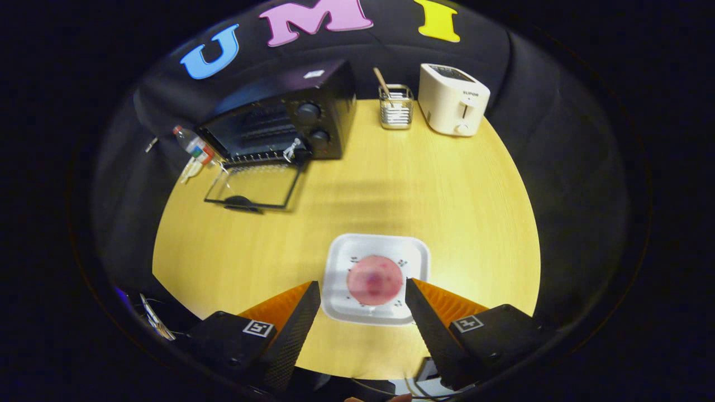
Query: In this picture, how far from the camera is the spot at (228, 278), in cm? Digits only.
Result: 29.1
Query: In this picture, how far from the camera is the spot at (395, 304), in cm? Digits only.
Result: 23.9
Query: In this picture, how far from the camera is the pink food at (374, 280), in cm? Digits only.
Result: 25.6
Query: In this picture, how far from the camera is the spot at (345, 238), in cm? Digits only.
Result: 29.0
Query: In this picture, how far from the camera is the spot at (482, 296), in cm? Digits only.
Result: 21.7
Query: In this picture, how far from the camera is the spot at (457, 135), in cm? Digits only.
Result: 37.2
